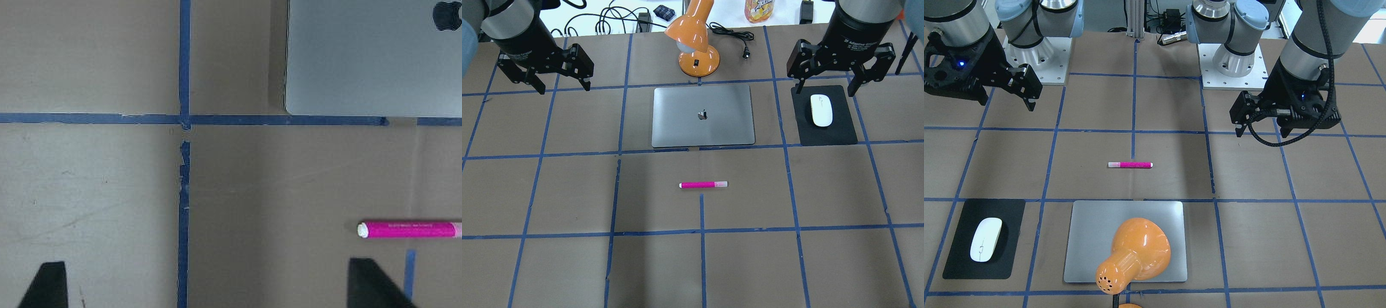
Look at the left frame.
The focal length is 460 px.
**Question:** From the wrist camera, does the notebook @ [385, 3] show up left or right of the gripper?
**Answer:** Easy: right.

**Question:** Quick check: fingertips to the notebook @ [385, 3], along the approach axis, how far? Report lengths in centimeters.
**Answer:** Roughly 30 centimeters ahead of the tips.

